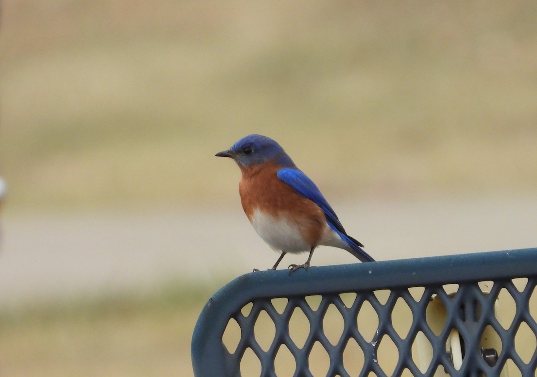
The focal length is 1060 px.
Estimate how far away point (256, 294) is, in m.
0.51
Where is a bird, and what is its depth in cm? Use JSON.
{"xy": [285, 203], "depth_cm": 76.6}
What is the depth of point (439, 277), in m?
0.50
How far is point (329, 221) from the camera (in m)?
0.79
